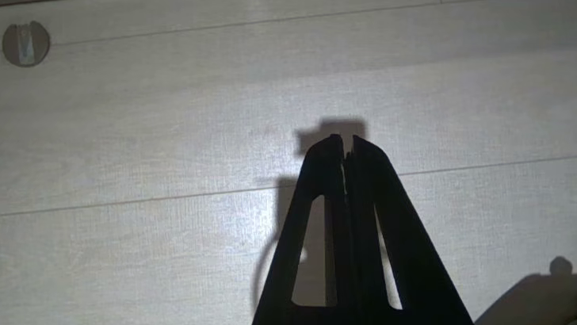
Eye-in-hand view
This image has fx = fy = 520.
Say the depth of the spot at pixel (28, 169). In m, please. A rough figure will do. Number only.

0.63

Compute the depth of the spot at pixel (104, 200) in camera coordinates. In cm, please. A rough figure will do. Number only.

62

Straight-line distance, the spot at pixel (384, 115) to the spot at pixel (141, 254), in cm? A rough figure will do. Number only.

33

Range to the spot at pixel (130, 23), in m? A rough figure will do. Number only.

0.63

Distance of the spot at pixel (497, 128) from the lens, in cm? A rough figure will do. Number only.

60

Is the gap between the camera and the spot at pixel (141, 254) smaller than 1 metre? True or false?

true

